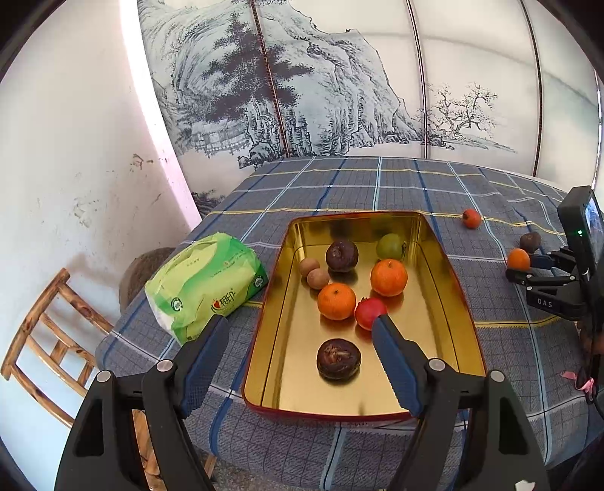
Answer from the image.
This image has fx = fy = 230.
Need the closer of point (x=206, y=99) and point (x=358, y=384) to the camera. Tell me briefly.
Answer:
Point (x=358, y=384), by the look of it.
In three-dimensional space, how far apart are point (x=225, y=286) and point (x=296, y=93)? [centimetres] Tell me briefly.
Answer:
Estimated: 69 cm.
What's the distance to point (x=404, y=390) from the camera position? [centimetres] Tell me briefly.
Answer:
Point (x=404, y=390) sits about 7 cm away.
